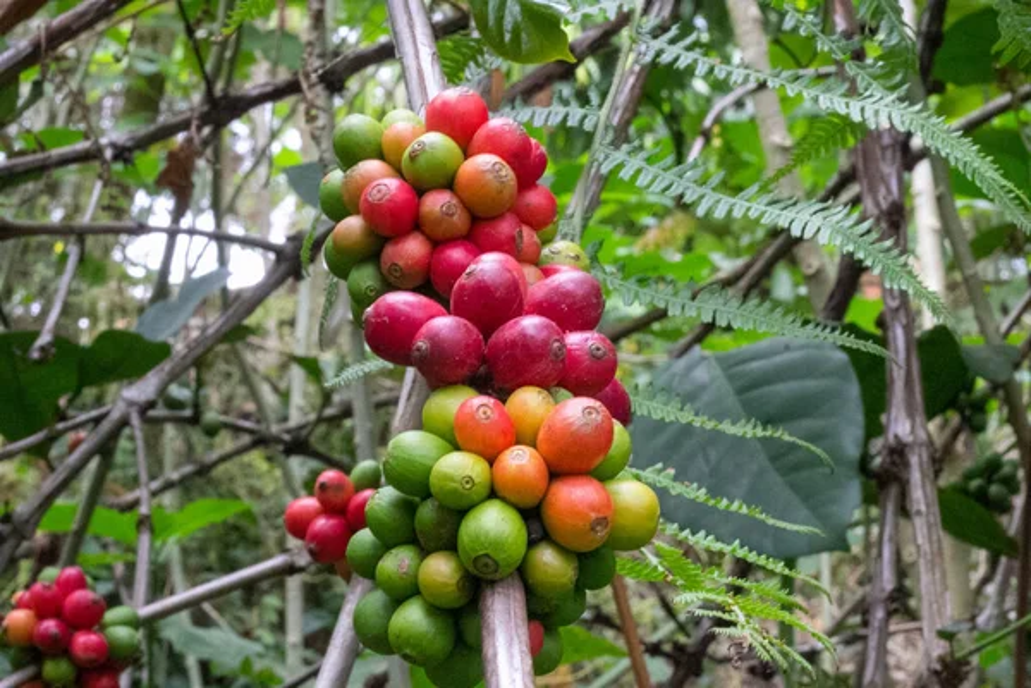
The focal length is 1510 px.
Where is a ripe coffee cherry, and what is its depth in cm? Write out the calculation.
Position in the image: (490, 293)
Edges: (471, 322), (512, 258)
Size in pixels = √((512 - 471)² + (322 - 258)²) = 76 px
True size ≈ 1.4 cm
Distance from the camera = focal length · true size / size in pixels = 1510 · 1.4 / 76 = 27.8 cm
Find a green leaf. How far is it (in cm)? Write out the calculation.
Position in the image: (763, 461)
Edges: (671, 363), (851, 516)
Size in pixels = √((851 - 671)² + (516 - 363)²) = 236 px
True size ≈ 6.7 cm
Distance from the camera = focal length · true size / size in pixels = 1510 · 6.7 / 236 = 42.9 cm
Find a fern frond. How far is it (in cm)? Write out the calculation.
Position in the image: (777, 215)
Edges: (605, 153), (945, 308)
Size in pixels = √((945 - 605)² + (308 - 153)²) = 374 px
True size ≈ 8.0 cm
Distance from the camera = focal length · true size / size in pixels = 1510 · 8.0 / 374 = 32.3 cm
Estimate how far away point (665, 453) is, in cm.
43.0
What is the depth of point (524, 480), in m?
0.27
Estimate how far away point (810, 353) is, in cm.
44.5
